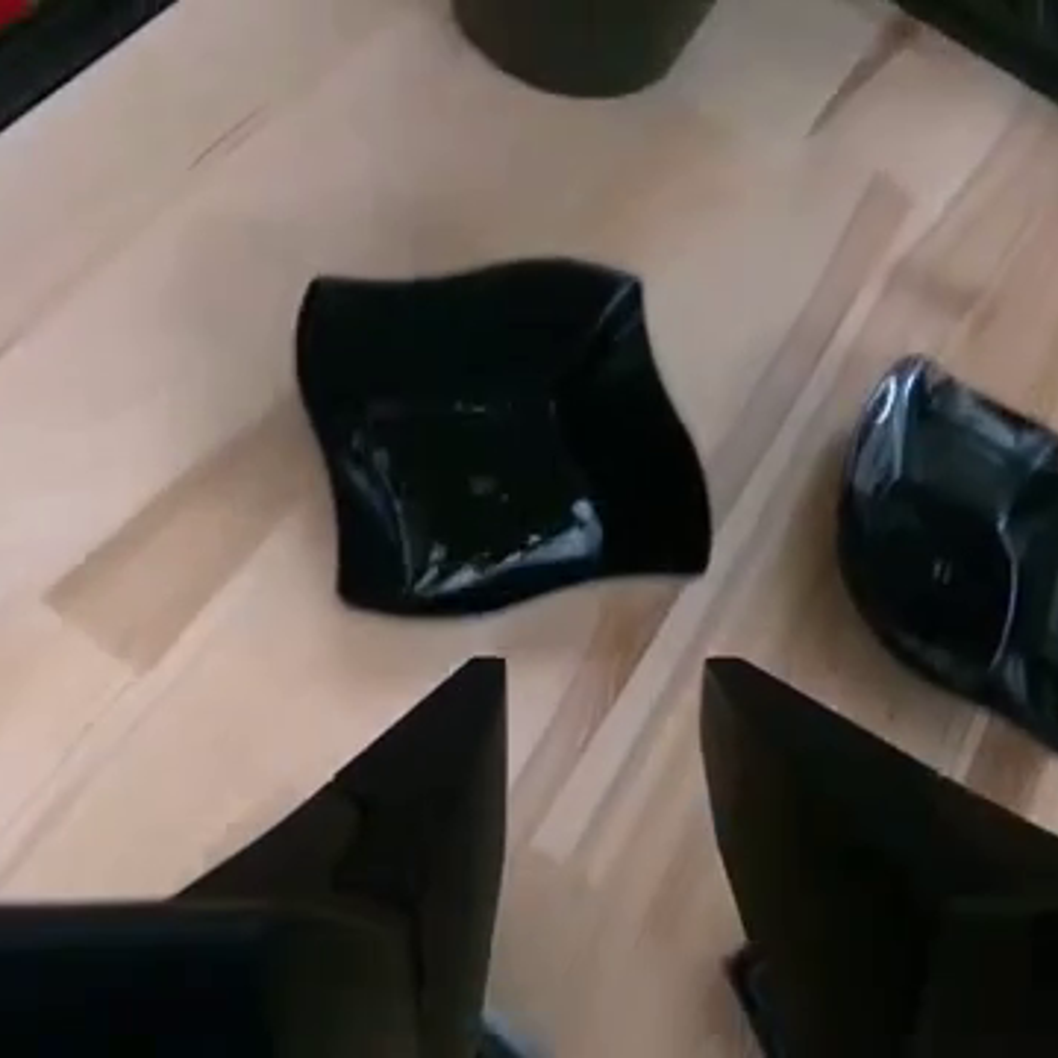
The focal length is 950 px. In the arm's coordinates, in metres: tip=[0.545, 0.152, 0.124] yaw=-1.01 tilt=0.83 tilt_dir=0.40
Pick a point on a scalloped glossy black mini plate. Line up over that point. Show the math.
Scalloped glossy black mini plate: pixel (504, 442)
Spot straight below the gripper: (476, 845)
Gap right in the picture ≈ 0.000 m
Gap up in the picture ≈ 0.089 m
Picture right, in the arm's axes = (cos(yaw), sin(yaw)) = (cos(-1.01), sin(-1.01)) = (0.532, -0.847)
Picture up, in the arm's axes = (-sin(yaw), cos(yaw)) = (0.847, 0.532)
Move = gap right × picture right + gap up × picture up = 0.000 × (0.532, -0.847) + 0.089 × (0.847, 0.532) = (0.075, 0.047) m
Goal = tip + move = (0.545, 0.152) + (0.075, 0.047) = (0.620, 0.199) m
Length of the move = √(0.075² + 0.047²) = 0.089 m
Lined up already (within 0.02 m)? 0.089 ≥ 0.02, so no
